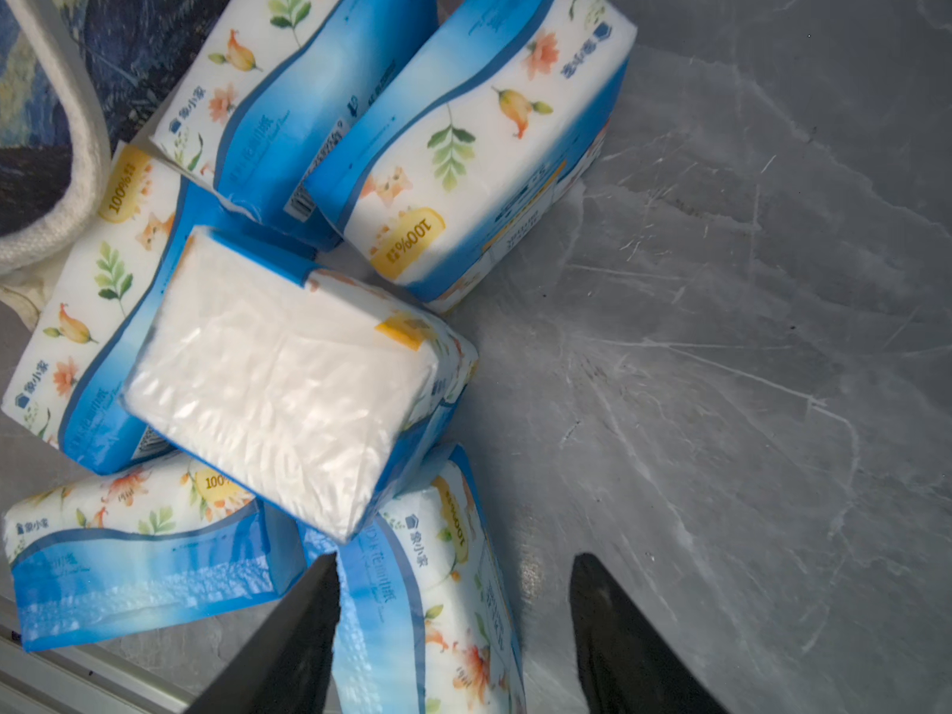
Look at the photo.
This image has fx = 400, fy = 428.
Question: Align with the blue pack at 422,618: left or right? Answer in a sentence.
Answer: With respect to the fingers, the blue pack at 422,618 is located on the left.

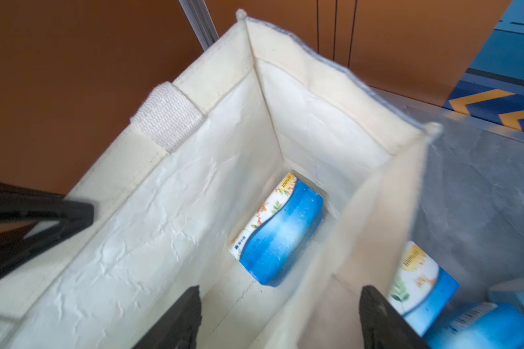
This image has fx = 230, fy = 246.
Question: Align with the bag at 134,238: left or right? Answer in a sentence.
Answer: With respect to the fingers, the bag at 134,238 is located on the left.

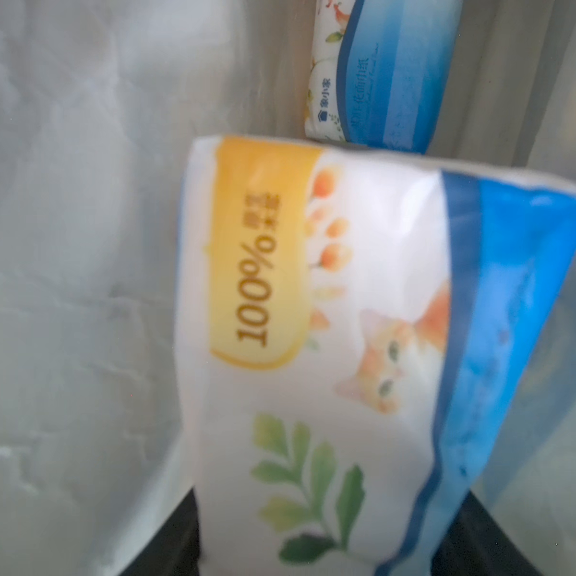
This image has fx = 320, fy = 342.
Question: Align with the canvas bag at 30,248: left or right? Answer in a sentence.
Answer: With respect to the fingers, the canvas bag at 30,248 is located on the left.

